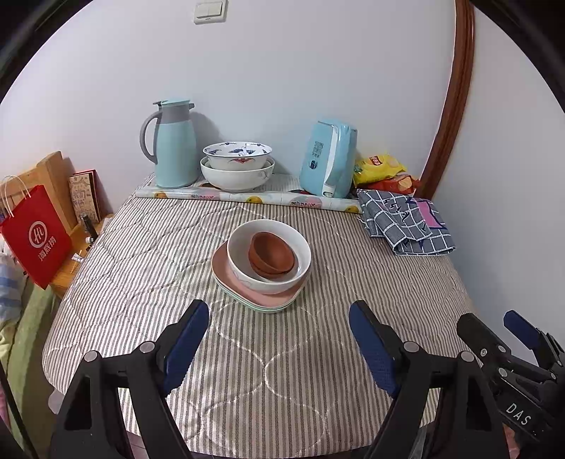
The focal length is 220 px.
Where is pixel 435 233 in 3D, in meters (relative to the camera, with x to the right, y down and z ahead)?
(0.421, -0.034, 0.475)

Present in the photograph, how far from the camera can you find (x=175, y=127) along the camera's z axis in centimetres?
43.5

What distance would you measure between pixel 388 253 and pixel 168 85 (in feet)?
2.46

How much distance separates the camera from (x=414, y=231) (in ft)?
1.55

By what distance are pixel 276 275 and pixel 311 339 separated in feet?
0.35

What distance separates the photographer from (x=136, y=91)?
43.0 centimetres

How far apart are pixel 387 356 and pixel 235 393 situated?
23.0cm

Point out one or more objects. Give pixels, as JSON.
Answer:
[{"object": "white bowl", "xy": [247, 275]}]

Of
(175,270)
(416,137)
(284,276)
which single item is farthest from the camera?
(416,137)

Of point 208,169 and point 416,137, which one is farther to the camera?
point 416,137

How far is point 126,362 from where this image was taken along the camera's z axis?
6.1 centimetres

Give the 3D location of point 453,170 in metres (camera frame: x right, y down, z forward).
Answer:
(0.607, -0.264, 0.541)

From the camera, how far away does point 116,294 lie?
0.947 ft

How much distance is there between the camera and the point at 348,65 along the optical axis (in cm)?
43.8

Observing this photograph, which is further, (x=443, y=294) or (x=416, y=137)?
(x=416, y=137)

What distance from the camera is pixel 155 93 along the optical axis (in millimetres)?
450

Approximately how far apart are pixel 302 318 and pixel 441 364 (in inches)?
10.40

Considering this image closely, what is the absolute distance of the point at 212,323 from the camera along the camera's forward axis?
0.29m
